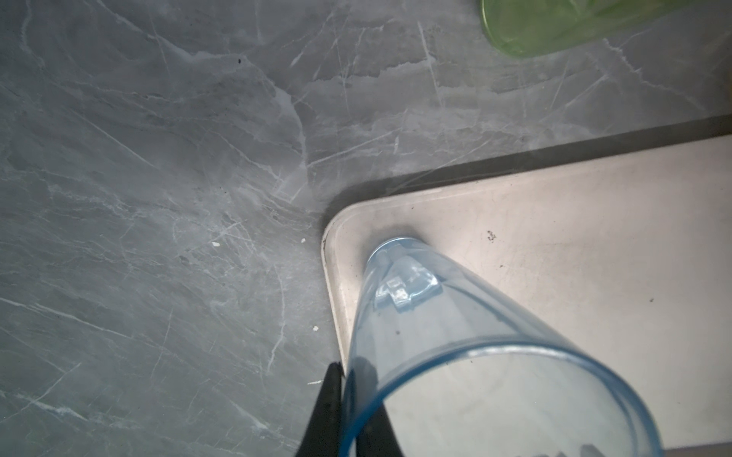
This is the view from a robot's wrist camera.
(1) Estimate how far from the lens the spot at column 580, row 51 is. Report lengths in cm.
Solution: 16.7 cm
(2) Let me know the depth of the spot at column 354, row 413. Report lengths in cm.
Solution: 6.8 cm
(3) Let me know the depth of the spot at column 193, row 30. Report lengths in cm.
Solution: 17.0 cm
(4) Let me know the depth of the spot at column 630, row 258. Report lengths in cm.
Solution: 19.5 cm
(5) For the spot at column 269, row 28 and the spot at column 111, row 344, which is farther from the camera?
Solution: the spot at column 111, row 344
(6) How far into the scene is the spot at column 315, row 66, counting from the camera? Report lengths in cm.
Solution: 17.3 cm
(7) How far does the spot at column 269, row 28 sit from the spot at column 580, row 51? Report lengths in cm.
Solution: 20.4 cm
